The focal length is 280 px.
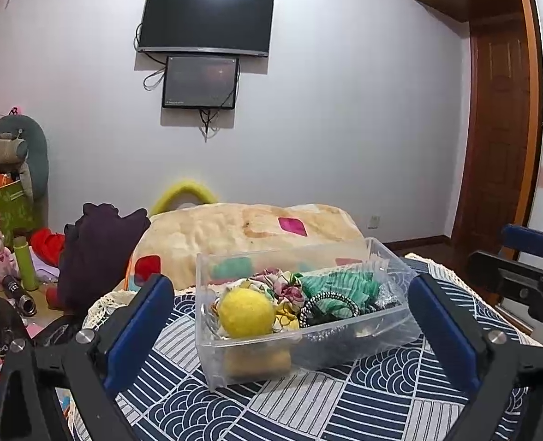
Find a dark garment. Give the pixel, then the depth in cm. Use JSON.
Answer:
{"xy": [98, 249], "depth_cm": 66.1}

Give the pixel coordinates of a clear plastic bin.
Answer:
(338, 352)

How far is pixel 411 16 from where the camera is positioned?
1532 mm

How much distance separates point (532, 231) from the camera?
0.477 feet

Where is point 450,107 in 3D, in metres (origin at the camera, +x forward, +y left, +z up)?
(1.864, -1.473, 0.918)

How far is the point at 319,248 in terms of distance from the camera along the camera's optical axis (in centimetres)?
40.3

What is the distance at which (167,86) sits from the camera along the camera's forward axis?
129.9cm

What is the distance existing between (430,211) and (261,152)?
153.8cm

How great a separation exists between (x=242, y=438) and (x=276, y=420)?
0.036 meters

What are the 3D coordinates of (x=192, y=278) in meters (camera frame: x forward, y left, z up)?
(0.657, 0.190, -0.141)

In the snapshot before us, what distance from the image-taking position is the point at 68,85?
1186 mm

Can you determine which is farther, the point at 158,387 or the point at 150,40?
the point at 150,40

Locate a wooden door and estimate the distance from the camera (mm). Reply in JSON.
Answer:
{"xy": [499, 129], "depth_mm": 1561}

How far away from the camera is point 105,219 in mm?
774

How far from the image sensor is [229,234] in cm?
79.9

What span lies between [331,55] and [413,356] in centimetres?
173.0

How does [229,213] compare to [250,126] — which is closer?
[229,213]

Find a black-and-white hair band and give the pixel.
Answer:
(329, 304)

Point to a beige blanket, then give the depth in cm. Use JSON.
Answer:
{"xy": [246, 230], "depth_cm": 82.3}

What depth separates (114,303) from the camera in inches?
14.73

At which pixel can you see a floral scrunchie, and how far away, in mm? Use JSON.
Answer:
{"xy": [285, 290], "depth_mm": 277}

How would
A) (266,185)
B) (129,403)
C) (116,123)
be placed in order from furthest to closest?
(266,185), (116,123), (129,403)

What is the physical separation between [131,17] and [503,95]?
2620 millimetres
